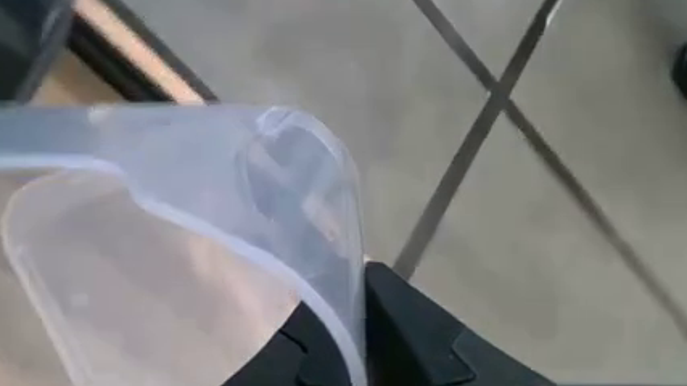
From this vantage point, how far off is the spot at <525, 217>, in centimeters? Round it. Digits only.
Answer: 200
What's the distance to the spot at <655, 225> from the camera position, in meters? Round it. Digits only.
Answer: 2.52
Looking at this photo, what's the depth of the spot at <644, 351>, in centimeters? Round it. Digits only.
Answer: 231
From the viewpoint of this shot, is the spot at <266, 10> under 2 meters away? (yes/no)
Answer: Yes.
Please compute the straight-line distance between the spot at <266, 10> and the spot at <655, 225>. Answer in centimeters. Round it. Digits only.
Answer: 207
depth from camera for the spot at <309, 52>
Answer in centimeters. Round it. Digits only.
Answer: 154
